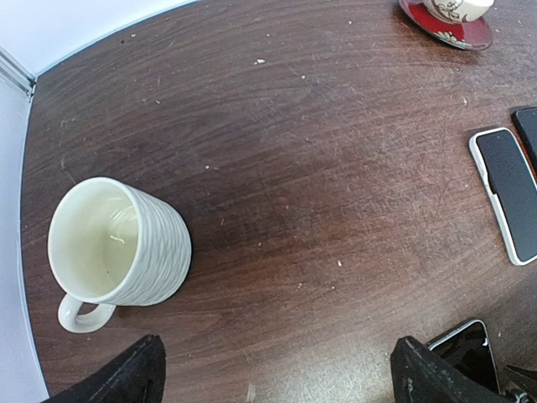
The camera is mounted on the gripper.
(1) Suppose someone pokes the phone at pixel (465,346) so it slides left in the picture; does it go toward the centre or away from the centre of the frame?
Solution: Toward the centre
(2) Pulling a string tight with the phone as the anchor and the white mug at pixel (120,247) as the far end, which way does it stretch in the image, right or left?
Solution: Left
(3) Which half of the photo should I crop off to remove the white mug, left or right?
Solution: Left
